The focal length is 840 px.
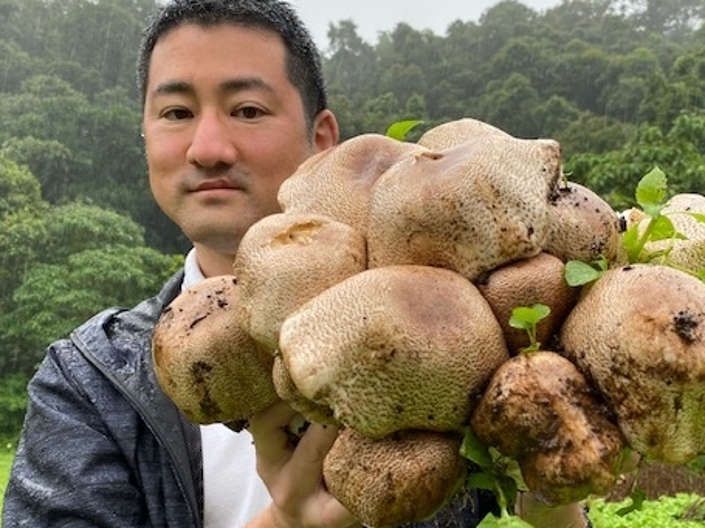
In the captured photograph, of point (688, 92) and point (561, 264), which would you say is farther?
point (688, 92)

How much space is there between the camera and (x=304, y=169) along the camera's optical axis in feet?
4.09

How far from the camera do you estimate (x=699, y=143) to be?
21388mm

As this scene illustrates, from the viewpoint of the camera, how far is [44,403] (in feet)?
5.67

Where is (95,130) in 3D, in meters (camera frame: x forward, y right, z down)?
(28.60, -8.46, -4.38)

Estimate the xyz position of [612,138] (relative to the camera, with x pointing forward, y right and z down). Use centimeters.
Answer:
(2408, 750, -362)

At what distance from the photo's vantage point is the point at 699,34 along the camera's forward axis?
4189 centimetres

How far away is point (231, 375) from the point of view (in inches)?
44.8

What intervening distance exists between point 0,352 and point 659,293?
71.8ft

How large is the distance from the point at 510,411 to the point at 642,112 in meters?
25.7

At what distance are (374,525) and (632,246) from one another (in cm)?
48

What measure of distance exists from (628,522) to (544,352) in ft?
19.6

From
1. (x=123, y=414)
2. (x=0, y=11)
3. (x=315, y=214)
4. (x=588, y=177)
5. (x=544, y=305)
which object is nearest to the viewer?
(x=544, y=305)

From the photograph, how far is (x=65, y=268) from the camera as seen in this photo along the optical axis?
62.3ft

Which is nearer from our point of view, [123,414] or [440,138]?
[440,138]

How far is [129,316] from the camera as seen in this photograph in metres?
1.88

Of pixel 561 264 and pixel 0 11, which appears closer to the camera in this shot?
pixel 561 264

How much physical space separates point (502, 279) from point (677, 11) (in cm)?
5545

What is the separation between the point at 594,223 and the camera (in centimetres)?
106

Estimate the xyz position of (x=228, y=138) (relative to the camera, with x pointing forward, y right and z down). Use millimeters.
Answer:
(1640, -236, -239)

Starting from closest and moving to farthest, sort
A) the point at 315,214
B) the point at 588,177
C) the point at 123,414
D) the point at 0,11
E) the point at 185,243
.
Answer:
the point at 315,214, the point at 123,414, the point at 588,177, the point at 185,243, the point at 0,11

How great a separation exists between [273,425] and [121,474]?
1.84ft

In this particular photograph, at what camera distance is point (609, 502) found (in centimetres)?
731
